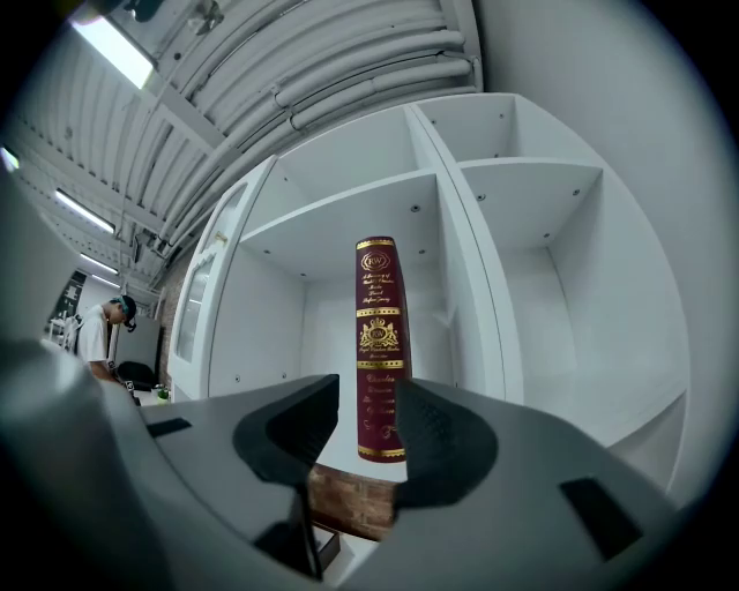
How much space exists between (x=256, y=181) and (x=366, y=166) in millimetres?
315

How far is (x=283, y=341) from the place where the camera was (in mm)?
405

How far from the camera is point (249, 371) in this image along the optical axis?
0.30 metres

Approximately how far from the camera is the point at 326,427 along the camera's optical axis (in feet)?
0.27

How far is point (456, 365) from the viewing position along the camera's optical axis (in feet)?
0.86

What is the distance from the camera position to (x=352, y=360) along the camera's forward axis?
0.40 meters

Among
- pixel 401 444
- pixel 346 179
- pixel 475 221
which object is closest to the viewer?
pixel 401 444

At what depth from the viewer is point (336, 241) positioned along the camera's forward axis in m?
0.33

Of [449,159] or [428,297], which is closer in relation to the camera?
[449,159]

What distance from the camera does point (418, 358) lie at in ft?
1.13

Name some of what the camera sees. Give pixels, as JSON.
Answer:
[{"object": "person", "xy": [98, 329]}]

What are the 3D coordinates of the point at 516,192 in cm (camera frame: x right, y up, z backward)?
(21.9, 15.0, -19.1)

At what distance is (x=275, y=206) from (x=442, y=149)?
0.43 m

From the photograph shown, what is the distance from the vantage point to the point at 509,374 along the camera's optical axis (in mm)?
102

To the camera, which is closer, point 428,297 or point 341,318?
point 428,297

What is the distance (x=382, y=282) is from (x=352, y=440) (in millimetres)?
403

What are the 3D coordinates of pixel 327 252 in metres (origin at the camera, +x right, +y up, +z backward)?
(-0.089, 0.087, -0.363)

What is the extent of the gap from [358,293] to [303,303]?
37.2cm
